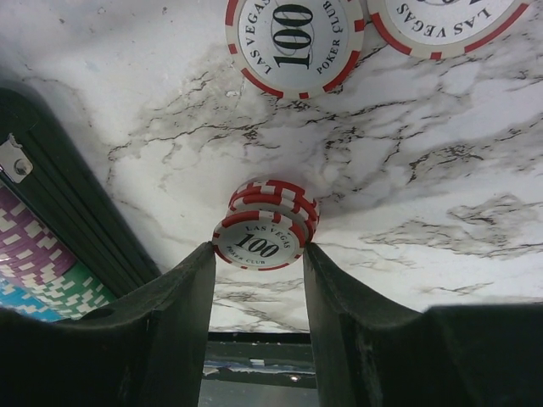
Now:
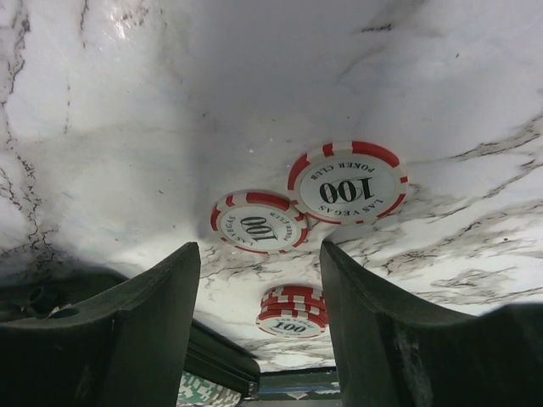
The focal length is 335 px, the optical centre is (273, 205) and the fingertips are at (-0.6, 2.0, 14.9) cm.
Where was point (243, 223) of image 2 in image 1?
[276, 17]
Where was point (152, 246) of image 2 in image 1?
[114, 50]
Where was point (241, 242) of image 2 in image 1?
[255, 62]
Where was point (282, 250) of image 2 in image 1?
[300, 101]
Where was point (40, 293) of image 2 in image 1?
out of view
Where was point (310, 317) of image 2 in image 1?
[294, 227]
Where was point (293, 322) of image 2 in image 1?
[268, 235]
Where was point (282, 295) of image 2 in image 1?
[267, 185]
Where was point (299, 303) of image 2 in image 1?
[287, 199]
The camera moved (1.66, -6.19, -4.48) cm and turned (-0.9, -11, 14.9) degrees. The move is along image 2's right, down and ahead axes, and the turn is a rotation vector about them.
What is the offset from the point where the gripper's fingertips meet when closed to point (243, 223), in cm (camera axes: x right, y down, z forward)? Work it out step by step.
In image 1: (276, 17)
Lens distortion: small
With the camera's turn undone = (276, 17) rotated by (0.9, 11, -14.9) degrees = (290, 6)
Disparity in y = 6 - 223 = -217 px
Pixels from centre = 6 - 205 = -199 px
Depth = (focal length · move down - pixels from centre · move ahead) / disparity = (335 · (-6.19) - (-199) · (-4.48)) / (-217) = (-2073.65 - 891.52) / (-217) = -2965.17 / (-217) = 13.7 cm
Right of the camera = (x - centre x) · depth / focal length = (243 - 273) · 13.7 / 335 = -1.2 cm
Down from the camera = (y - centre y) · depth / focal length = (223 - 205) · 13.7 / 335 = 0.7 cm
From the fingertips = (right, down, depth) - fingertips = (-1.2, 0.7, 13.7) - (-0.6, 2.0, 14.9) = (-0.6, -1.3, -1.2) cm
If I closed now, would that point be between the fingertips? maybe
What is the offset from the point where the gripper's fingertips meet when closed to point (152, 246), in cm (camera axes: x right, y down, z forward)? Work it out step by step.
In image 1: (114, 50)
Lens distortion: small
With the camera's turn undone = (114, 50) rotated by (0.9, 11, -14.9) degrees = (154, 91)
Disparity in y = 91 - 246 = -155 px
Pixels from centre = 91 - 205 = -114 px
Depth = (focal length · move down - pixels from centre · move ahead) / disparity = (335 · (-6.19) - (-114) · (-4.48)) / (-155) = (-2073.65 - 510.72) / (-155) = -2584.37 / (-155) = 16.7 cm
Right of the camera = (x - centre x) · depth / focal length = (152 - 273) · 16.7 / 335 = -6.0 cm
Down from the camera = (y - centre y) · depth / focal length = (246 - 205) · 16.7 / 335 = 2.0 cm
From the fingertips = (right, down, depth) - fingertips = (-6.0, 2.0, 16.7) - (-0.6, 2.0, 14.9) = (-5.4, 0.0, 1.8) cm
If I closed now, would that point be between the fingertips? no
